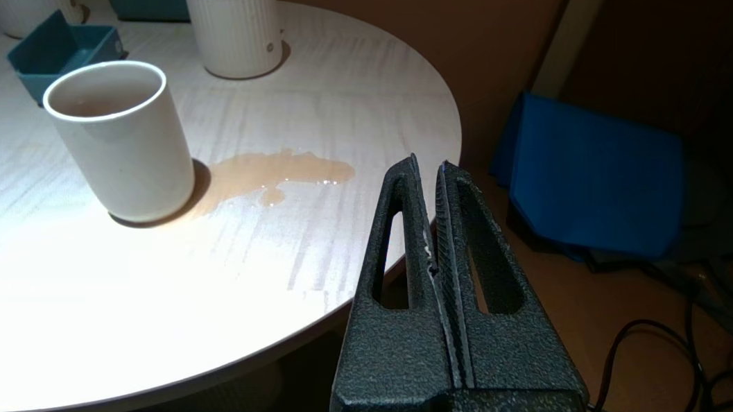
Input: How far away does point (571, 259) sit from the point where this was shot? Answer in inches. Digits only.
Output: 27.8
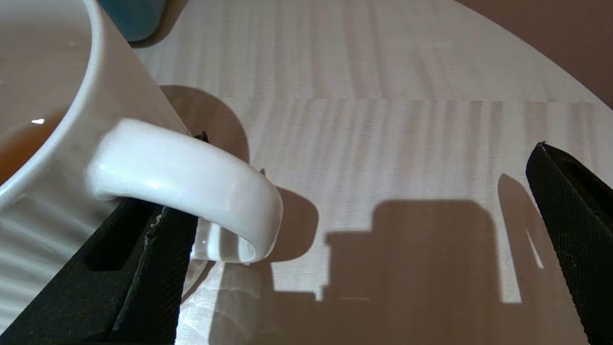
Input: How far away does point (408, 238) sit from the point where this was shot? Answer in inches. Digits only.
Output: 6.2
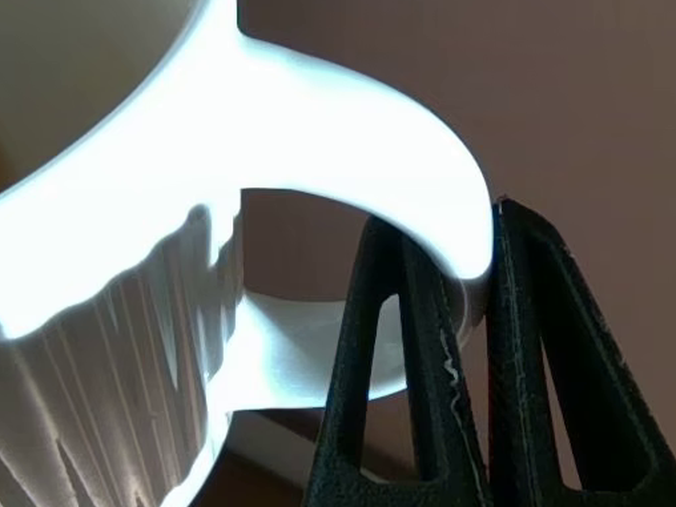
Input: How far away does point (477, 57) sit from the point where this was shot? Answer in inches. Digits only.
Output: 20.2
